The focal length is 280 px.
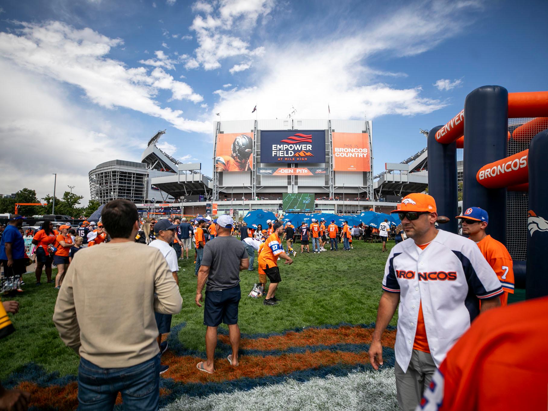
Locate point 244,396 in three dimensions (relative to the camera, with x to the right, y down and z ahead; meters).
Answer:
(-0.36, 2.30, 3.45)

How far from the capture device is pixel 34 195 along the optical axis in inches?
2095

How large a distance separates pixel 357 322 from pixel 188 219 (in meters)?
24.1

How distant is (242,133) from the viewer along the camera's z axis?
55505 mm

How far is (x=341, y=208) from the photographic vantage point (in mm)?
52319

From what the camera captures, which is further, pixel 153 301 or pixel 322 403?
pixel 322 403

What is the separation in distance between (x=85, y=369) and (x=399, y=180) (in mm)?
60333

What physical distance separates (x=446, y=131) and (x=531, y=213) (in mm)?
4820

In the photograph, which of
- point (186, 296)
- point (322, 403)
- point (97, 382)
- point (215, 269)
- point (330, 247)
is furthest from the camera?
point (330, 247)

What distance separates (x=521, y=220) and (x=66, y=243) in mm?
12496

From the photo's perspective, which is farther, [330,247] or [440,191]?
[330,247]

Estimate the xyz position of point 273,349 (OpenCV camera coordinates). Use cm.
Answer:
(-1, 234, 465)

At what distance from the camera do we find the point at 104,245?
201 cm

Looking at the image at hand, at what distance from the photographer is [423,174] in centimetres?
5804

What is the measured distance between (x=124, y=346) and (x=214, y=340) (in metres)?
2.20

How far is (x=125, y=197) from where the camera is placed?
6570cm

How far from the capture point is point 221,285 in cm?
387

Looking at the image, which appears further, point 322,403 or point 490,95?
point 490,95

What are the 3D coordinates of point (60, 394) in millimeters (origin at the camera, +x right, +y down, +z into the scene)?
(-2600, 2298, 3517)

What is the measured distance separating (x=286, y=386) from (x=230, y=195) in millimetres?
55820

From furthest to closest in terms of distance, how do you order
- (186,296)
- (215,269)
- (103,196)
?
(103,196) → (186,296) → (215,269)

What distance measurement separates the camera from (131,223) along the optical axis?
2.10 metres

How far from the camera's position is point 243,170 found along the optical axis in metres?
54.8
